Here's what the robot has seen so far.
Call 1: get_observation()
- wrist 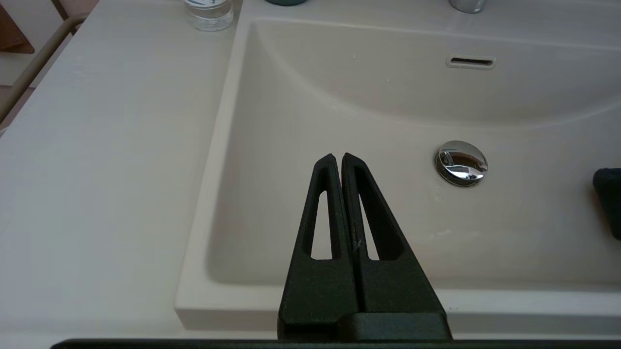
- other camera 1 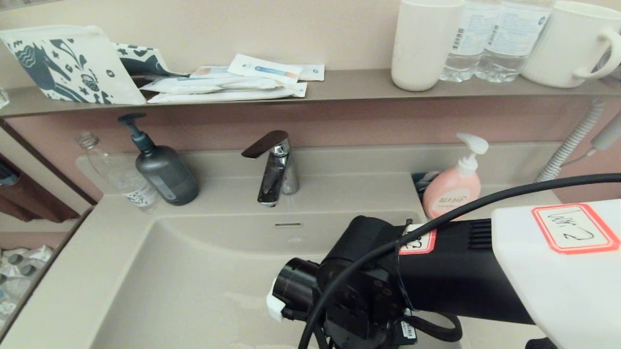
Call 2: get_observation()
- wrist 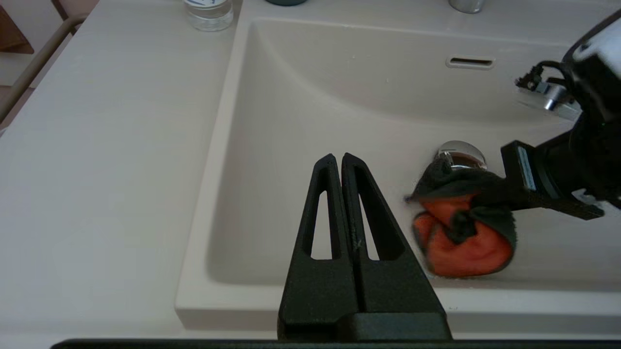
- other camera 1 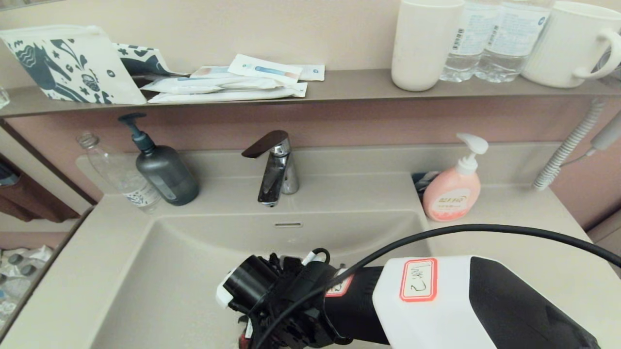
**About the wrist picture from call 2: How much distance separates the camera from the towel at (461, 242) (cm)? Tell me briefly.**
Roughly 32.3 cm from the viewpoint.

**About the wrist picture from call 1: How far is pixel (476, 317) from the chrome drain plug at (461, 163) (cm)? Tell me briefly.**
About 27.0 cm apart.

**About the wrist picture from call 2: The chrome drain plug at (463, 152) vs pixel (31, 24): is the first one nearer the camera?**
Yes

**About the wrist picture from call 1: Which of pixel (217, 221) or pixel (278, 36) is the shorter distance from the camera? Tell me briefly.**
Pixel (217, 221) is nearer.

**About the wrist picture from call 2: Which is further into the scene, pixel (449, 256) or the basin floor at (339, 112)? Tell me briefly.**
The basin floor at (339, 112) is further.

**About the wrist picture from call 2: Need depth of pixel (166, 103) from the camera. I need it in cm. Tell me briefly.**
37.3 cm.

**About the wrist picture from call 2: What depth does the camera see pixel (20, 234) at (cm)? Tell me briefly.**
Around 27.6 cm.

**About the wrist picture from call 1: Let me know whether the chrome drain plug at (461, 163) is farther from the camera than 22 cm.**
Yes

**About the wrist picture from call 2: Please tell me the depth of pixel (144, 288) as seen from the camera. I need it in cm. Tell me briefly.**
It's 26.0 cm away.

